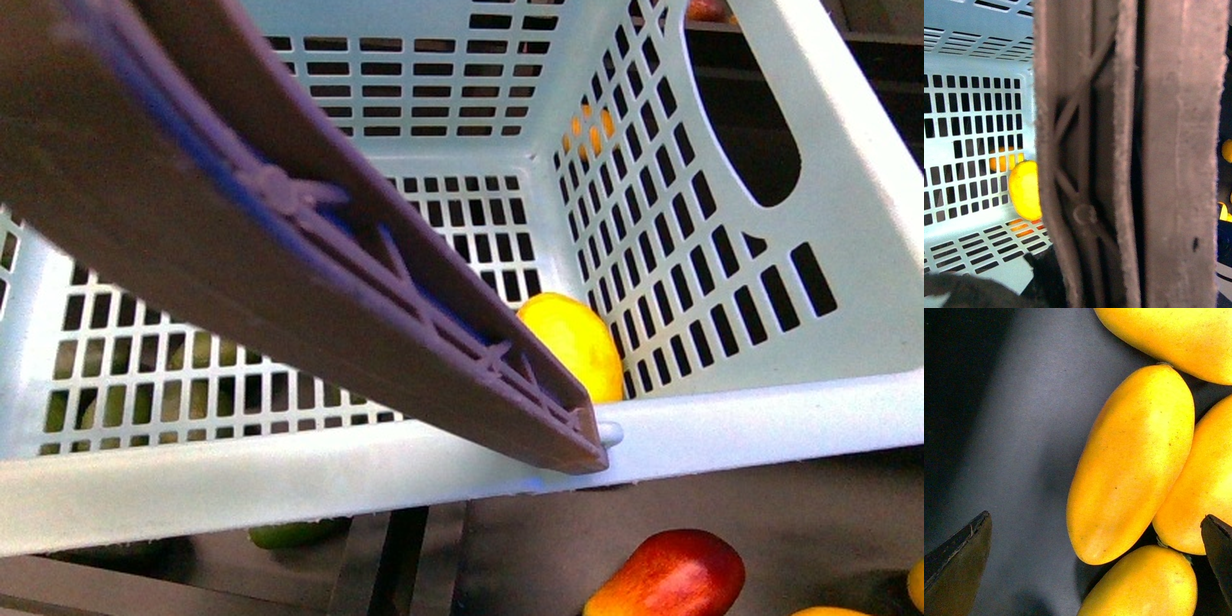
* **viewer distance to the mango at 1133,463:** 0.12 meters.
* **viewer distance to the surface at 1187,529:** 0.14 meters.
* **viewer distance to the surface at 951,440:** 0.18 meters.
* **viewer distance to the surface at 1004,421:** 0.18 meters.
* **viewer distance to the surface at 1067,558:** 0.19 meters.
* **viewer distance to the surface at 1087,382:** 0.17 meters.
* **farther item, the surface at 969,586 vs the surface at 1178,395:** The surface at 1178,395.
